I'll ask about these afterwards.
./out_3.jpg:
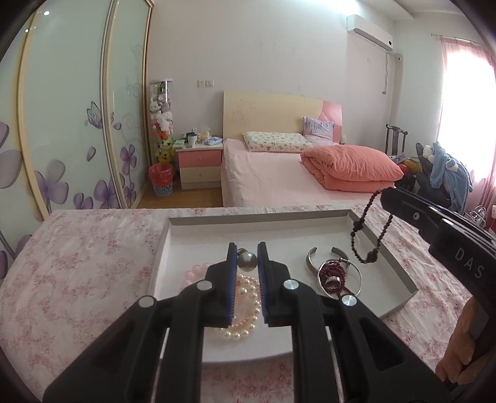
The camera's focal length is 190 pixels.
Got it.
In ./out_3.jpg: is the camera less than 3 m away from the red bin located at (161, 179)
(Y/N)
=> Y
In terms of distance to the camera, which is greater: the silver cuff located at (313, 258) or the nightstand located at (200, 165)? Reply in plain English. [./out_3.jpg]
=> The nightstand, I'd say.
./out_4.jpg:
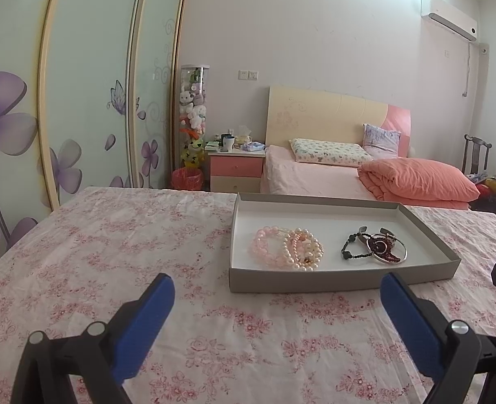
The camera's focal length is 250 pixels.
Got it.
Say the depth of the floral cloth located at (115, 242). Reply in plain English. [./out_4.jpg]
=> Somewhere near 0.33 m.
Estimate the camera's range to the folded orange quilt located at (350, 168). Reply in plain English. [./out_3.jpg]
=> 1.06 m from the camera.
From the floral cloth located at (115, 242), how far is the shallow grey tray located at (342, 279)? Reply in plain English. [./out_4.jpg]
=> I'd say 0.31 m.
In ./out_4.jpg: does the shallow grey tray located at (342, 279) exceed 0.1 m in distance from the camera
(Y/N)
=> Y
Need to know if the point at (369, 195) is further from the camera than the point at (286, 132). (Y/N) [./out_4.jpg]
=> N
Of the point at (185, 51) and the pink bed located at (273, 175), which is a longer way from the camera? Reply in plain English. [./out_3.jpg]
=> The more distant is the point at (185, 51).
